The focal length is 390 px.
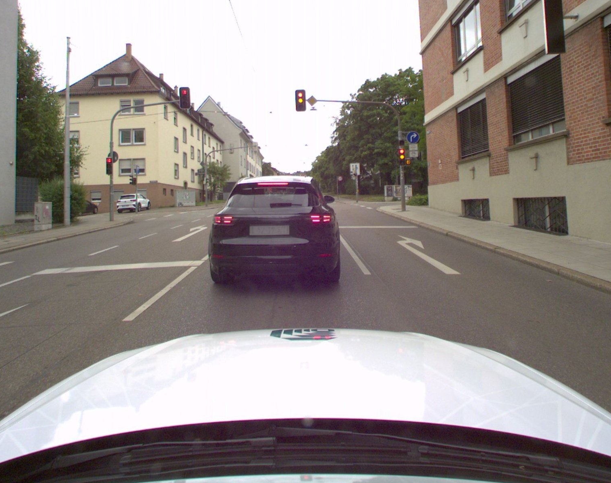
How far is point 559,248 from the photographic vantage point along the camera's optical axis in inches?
321

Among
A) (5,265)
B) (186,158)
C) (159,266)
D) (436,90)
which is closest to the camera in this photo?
(159,266)

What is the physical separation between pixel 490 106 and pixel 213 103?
61.1m

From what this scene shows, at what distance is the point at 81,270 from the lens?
7.67m

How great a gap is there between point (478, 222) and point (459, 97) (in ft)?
17.7

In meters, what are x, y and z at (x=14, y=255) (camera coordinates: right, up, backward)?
(-7.71, -0.33, -10.40)

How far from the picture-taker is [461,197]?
1581cm

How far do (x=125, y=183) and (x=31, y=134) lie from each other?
62.7ft

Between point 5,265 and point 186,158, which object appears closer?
point 5,265

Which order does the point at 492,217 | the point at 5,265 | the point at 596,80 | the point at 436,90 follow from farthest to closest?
the point at 436,90 → the point at 492,217 → the point at 5,265 → the point at 596,80

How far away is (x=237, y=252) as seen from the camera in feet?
18.1

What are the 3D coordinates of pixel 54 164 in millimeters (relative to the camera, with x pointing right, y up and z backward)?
(-13176, 3967, -19879)

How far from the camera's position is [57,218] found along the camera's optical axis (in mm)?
17682

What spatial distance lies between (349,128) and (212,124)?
2458cm

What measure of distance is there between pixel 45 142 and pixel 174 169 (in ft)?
72.8

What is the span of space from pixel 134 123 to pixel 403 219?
30258mm

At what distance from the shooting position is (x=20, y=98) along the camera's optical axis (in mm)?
20018

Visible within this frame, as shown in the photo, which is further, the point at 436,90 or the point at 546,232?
the point at 436,90

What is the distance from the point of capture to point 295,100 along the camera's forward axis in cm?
1846

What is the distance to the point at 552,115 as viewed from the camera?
32.7 ft

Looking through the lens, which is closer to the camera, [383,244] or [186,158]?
[383,244]

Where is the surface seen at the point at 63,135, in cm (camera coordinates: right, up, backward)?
(-1255, 539, -1948)

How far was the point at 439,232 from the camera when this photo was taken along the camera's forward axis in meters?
12.1
